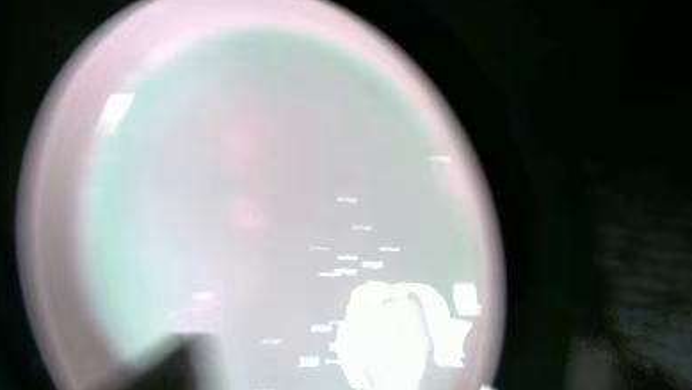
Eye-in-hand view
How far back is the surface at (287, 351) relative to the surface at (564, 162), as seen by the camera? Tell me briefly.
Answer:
4.5 centimetres behind.
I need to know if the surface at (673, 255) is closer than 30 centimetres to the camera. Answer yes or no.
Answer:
Yes
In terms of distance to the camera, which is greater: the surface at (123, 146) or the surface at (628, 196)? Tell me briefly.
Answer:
That's the surface at (123, 146).
